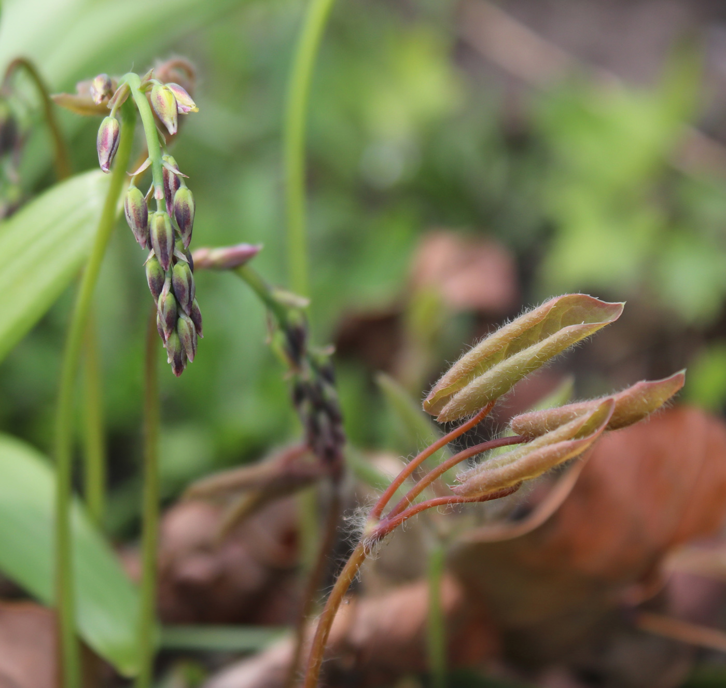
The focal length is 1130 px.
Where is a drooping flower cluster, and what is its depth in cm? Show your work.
Pixel: (164, 219)
Endpoints: (140, 81), (183, 369)
Span in the image = √((183 − 140)² + (369 − 81)²) = 291 px
Physical span ≈ 3.3 cm
Depth = focal length × physical span / span in the image = 1130 × 3.3 / 291 = 12.8 cm
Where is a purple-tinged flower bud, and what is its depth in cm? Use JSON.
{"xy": [225, 256], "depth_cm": 15.3}
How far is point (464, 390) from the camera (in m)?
0.136
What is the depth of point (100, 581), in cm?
19.5
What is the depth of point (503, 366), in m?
0.134
